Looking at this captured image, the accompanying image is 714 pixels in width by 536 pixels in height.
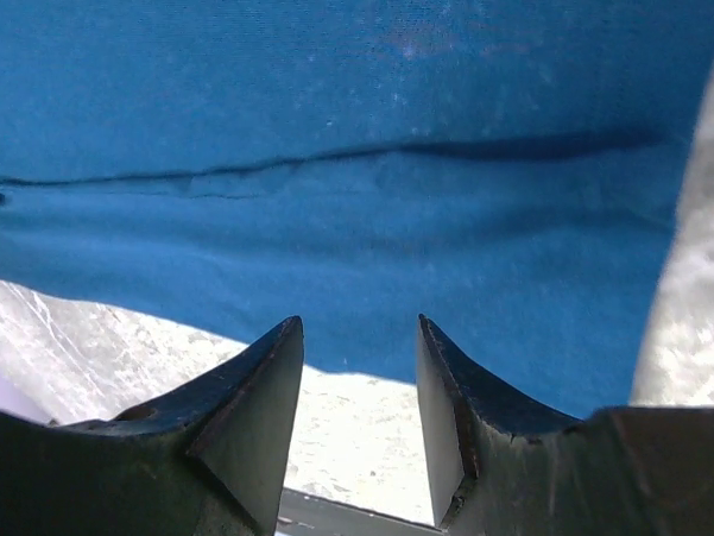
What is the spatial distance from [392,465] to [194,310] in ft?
0.581

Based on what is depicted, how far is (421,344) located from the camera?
12.9 centimetres

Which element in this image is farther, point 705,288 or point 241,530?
point 705,288

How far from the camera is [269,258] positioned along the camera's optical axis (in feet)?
0.792

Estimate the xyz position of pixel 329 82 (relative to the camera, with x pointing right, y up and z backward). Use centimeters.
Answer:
(-0.9, 6.4, -16.2)

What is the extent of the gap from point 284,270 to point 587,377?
151mm

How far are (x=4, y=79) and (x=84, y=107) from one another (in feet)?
0.175

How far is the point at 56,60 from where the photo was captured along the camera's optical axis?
0.713ft

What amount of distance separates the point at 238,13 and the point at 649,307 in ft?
0.579

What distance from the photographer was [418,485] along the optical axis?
1.107ft

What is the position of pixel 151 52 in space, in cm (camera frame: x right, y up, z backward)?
(-8.2, 8.6, -18.9)

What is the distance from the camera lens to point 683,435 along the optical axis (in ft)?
0.104

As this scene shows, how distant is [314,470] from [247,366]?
1.130ft

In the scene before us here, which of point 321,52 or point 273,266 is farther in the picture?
point 273,266

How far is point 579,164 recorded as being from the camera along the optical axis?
14.1 centimetres

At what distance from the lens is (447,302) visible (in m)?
0.204

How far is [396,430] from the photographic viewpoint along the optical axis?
0.300m

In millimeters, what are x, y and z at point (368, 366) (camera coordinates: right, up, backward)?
(7, -56, -264)

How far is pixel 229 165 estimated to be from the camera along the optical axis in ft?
0.689

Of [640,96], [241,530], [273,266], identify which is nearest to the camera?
[241,530]

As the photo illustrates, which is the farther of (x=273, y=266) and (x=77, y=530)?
(x=273, y=266)

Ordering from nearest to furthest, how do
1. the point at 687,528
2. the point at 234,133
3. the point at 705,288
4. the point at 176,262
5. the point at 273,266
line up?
the point at 687,528, the point at 705,288, the point at 234,133, the point at 273,266, the point at 176,262

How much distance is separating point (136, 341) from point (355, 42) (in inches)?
13.40
